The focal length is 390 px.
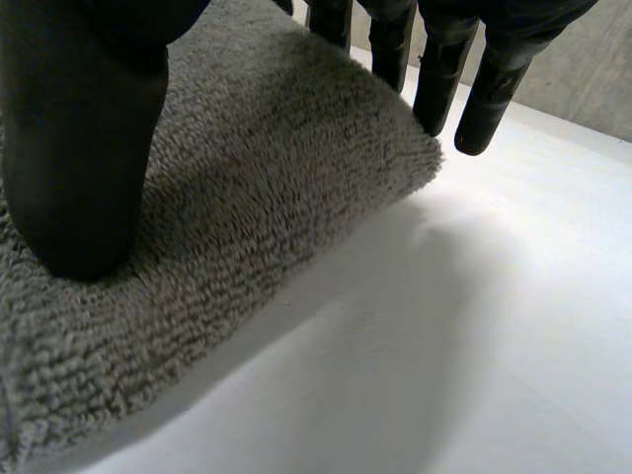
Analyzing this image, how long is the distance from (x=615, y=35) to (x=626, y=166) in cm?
21.6

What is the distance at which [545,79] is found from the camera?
56.2cm

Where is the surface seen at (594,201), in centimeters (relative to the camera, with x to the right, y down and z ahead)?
(21.3, -2.4, 29.1)

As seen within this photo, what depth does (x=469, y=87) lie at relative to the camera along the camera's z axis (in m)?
0.631

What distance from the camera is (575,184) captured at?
1.049 feet

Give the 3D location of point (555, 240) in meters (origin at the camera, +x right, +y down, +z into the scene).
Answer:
(0.142, 0.004, 0.225)

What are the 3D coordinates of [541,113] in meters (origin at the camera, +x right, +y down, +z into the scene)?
(0.334, -0.176, 0.562)

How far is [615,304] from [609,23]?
0.497 metres

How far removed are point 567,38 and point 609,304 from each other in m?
0.509

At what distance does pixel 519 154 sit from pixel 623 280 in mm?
194

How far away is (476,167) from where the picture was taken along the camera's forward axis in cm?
30.7

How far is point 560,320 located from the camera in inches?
6.64

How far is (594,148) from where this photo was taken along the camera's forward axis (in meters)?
0.439

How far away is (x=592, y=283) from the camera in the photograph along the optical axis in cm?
19.4

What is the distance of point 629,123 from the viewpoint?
506mm

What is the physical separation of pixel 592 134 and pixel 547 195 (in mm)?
307

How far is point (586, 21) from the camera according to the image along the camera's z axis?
51.3 cm
